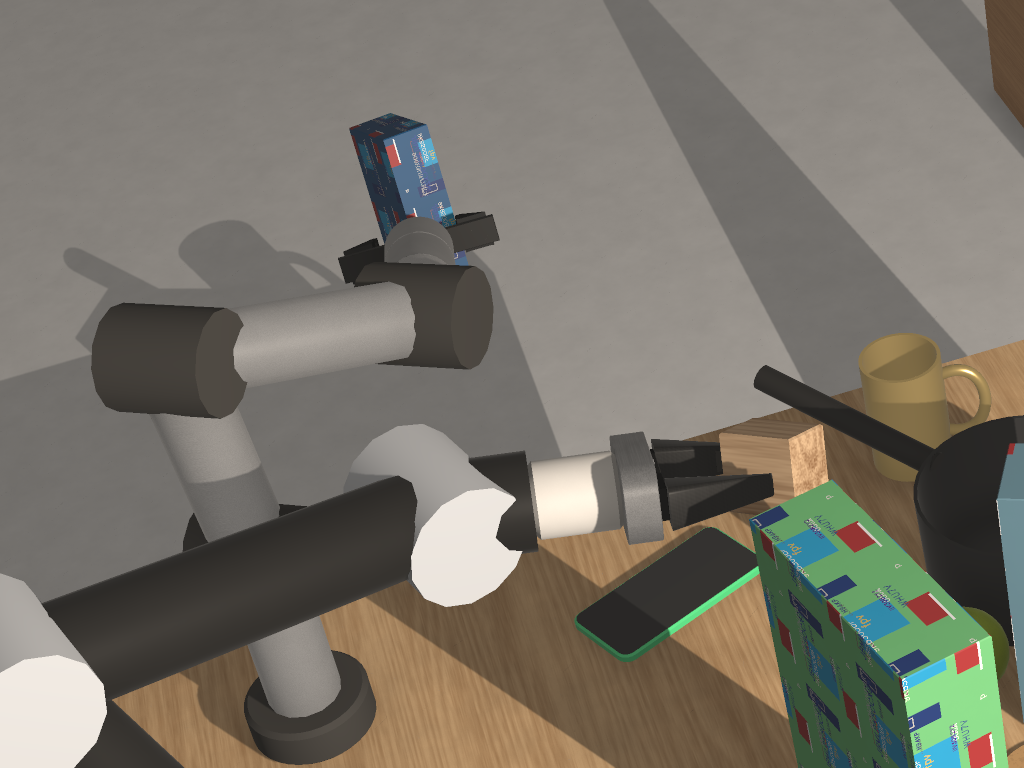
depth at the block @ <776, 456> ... 1.79 m
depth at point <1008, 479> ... 1.79 m
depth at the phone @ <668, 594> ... 2.09 m
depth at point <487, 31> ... 4.43 m
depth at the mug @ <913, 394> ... 2.10 m
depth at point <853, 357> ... 3.48 m
